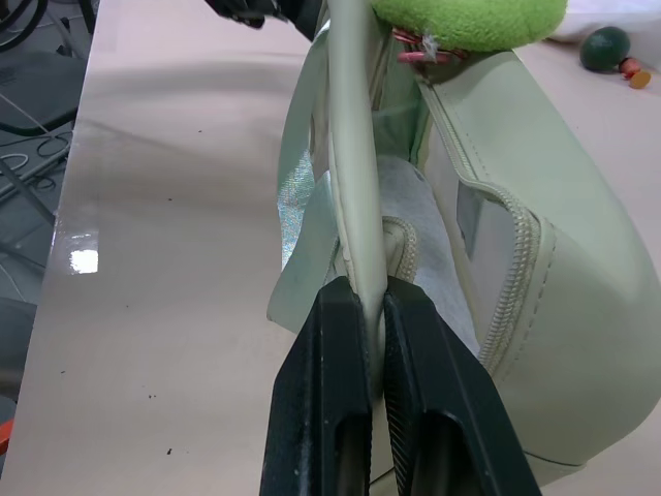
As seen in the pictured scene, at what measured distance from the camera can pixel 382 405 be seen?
7.8 centimetres

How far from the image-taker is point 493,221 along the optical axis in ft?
0.339

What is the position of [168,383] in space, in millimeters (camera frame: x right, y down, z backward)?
(-83, 71, -211)

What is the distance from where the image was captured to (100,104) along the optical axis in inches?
15.27

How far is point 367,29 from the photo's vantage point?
0.131 metres

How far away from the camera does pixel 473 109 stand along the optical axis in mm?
132

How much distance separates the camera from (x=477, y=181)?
11.3 cm

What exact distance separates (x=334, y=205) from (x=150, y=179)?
0.882ft

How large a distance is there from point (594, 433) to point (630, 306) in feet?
0.114

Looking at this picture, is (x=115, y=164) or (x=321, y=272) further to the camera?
(x=115, y=164)

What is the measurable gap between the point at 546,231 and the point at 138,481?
0.637 feet

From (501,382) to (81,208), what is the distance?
0.302m

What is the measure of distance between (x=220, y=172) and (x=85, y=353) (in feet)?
0.558

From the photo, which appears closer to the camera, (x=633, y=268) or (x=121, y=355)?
(x=633, y=268)

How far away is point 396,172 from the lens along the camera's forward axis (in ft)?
0.528

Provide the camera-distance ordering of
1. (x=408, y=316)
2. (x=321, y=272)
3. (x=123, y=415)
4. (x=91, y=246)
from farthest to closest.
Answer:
(x=91, y=246), (x=123, y=415), (x=321, y=272), (x=408, y=316)

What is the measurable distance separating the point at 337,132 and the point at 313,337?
0.053 metres

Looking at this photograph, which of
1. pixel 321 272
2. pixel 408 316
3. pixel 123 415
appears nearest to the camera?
pixel 408 316

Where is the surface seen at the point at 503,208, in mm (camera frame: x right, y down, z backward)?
(42, -10, -98)

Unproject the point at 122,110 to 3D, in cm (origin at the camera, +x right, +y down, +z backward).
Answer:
(-19.4, -13.1, -38.3)

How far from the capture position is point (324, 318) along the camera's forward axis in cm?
7.2

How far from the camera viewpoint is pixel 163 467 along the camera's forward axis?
0.185 meters

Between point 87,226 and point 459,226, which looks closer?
point 459,226
